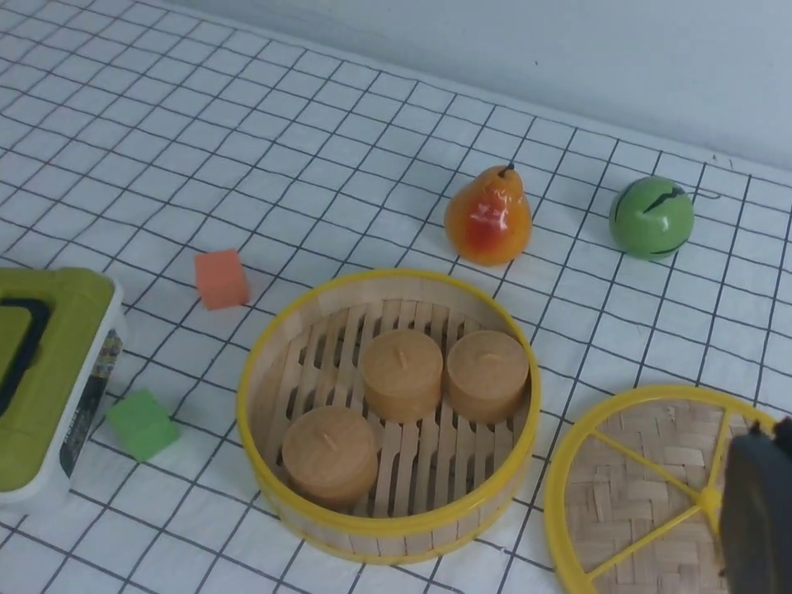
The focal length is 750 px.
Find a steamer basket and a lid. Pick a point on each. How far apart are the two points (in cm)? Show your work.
Steamer basket: pixel (455, 460), depth ≈ 56.4 cm
Lid: pixel (20, 316), depth ≈ 54.9 cm
Difference across the image ≈ 33.6 cm
Depth difference = 56.4 - 54.9 = 1.5 cm
Distance = √(difference across the image² + depth difference²) = √(33.6² + 1.5²) = 33.6 cm
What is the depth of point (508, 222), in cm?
67.3
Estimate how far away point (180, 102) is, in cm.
86.6
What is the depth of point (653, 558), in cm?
51.4
